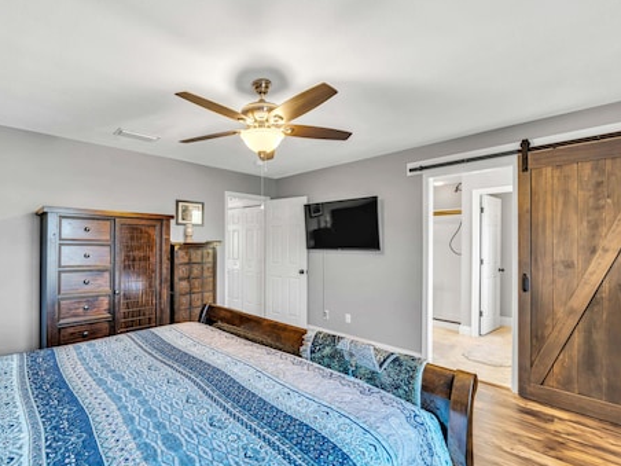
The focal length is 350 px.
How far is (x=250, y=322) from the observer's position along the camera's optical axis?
237 cm

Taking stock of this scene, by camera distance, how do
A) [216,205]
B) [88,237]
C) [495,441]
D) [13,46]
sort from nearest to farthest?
[13,46], [495,441], [88,237], [216,205]

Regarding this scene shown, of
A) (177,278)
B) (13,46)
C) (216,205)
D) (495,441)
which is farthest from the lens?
(216,205)

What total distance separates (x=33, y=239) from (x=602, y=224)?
195 inches

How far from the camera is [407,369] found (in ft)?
5.22

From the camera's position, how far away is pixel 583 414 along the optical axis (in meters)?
2.98

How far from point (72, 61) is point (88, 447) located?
6.90 feet

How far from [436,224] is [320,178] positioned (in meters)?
2.26

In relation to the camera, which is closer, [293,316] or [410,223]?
[410,223]

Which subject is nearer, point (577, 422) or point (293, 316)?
point (577, 422)

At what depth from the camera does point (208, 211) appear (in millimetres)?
4620

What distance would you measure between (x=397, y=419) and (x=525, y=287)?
8.31ft

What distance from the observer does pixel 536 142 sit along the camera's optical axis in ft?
10.8

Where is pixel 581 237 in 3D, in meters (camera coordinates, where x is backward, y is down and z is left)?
(-3.05, 0.04, -2.13)

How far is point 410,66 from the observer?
2.26 metres

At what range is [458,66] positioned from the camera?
229cm

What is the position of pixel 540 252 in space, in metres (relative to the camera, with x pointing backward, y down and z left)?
(-3.25, 0.18, -1.95)

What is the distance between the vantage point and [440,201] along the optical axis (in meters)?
6.05

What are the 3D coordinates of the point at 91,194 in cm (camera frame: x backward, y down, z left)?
(-351, -42, 240)

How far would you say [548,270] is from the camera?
3201 millimetres

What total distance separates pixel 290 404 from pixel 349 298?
332 cm

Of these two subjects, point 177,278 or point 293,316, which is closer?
point 177,278

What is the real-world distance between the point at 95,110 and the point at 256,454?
2.86 meters
